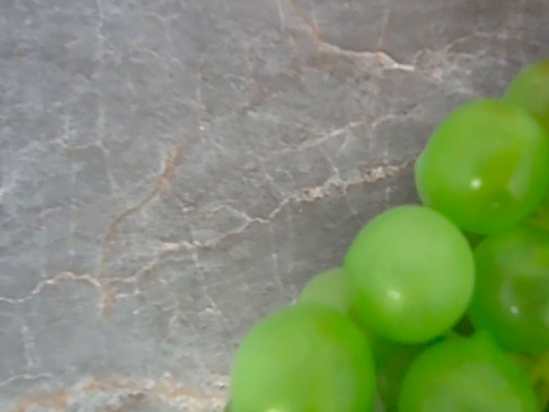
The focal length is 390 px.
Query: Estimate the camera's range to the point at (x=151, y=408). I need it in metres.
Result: 0.111 metres
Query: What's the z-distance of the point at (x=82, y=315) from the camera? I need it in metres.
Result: 0.118 metres
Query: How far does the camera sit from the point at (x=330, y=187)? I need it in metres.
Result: 0.098 metres
